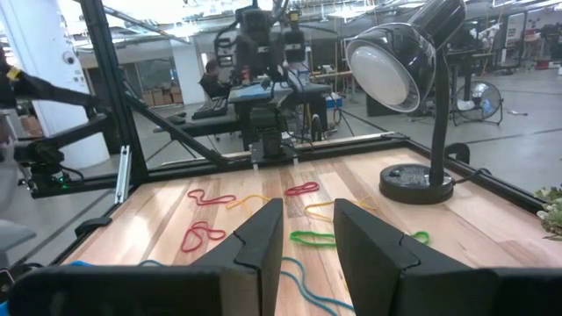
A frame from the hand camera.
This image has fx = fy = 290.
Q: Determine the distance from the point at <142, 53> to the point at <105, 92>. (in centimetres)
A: 406.1 centimetres.
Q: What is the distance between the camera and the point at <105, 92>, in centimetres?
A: 67.4 centimetres.
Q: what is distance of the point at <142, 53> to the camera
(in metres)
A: 4.130 metres.
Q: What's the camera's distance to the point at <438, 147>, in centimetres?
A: 49.4 centimetres.
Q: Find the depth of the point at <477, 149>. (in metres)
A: 3.073 metres.
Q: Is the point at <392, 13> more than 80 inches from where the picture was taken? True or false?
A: True.
